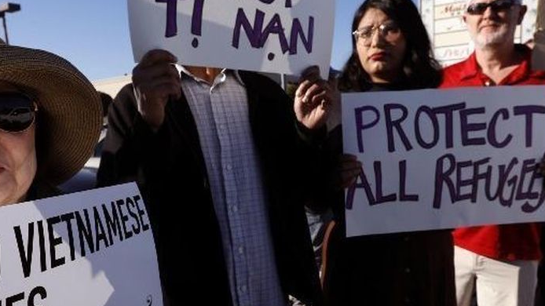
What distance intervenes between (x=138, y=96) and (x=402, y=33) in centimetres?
111

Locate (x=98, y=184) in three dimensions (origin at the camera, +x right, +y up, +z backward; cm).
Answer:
(-59, -11, -167)

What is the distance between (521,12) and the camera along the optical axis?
217cm

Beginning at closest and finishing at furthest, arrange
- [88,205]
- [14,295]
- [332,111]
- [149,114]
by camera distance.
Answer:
[14,295]
[88,205]
[149,114]
[332,111]

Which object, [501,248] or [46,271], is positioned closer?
[46,271]

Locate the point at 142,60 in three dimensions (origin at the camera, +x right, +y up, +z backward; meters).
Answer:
(-0.39, 0.28, -1.49)

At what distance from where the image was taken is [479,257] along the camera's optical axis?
2.30 metres

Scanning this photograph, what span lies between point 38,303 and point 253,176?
3.34 ft

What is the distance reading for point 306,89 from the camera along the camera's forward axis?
1.85 meters

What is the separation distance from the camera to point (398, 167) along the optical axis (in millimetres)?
1995

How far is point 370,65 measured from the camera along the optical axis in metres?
2.08

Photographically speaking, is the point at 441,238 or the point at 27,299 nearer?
the point at 27,299

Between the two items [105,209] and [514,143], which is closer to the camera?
[105,209]

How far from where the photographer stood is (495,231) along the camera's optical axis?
2.21 m

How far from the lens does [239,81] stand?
187cm

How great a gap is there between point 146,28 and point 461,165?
133 centimetres

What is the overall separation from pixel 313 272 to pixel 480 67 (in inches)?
47.8

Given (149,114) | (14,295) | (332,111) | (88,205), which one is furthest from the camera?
(332,111)

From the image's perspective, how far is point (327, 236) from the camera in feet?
6.78

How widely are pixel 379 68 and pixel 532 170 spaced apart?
0.75 meters

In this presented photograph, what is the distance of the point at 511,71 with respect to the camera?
226cm

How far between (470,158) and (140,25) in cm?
138

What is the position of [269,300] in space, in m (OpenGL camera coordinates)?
(-0.01, -0.53, -1.78)
